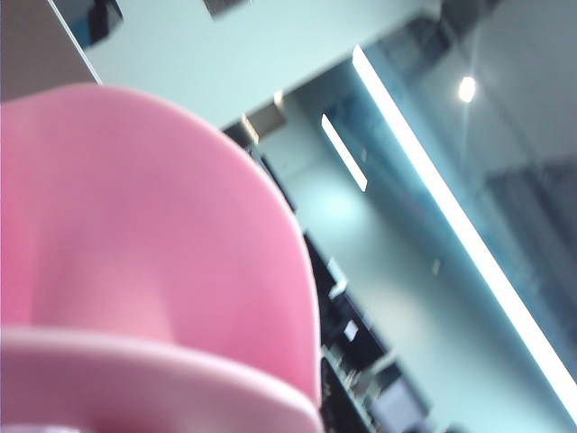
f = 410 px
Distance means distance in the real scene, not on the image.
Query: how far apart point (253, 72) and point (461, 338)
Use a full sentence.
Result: As the crow flies, point (253, 72) to point (461, 338) is 3.10 m.
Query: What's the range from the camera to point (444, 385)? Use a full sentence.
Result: Seen from the camera, point (444, 385) lies at a depth of 3.75 m.
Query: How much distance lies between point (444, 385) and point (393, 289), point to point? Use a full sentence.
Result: The vector from point (444, 385) to point (393, 289) has a length of 0.95 m.
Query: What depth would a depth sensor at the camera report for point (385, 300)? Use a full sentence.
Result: Point (385, 300) lies at roughly 3.98 m from the camera.
